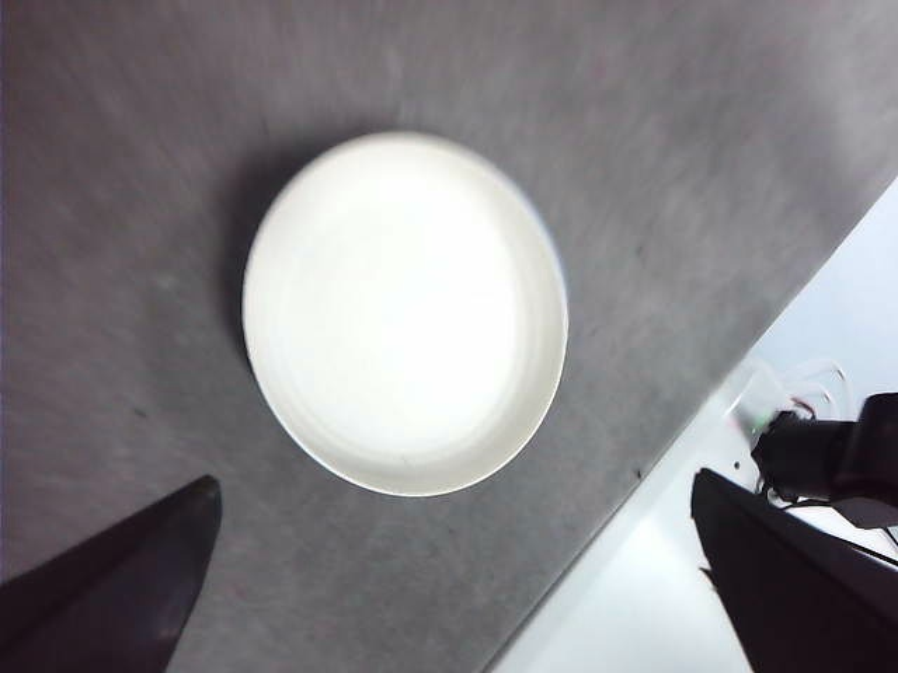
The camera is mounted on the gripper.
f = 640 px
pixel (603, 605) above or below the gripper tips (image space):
below
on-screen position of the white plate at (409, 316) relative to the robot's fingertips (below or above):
above
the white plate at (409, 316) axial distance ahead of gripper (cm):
26
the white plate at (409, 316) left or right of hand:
left
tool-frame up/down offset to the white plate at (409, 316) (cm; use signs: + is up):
-5
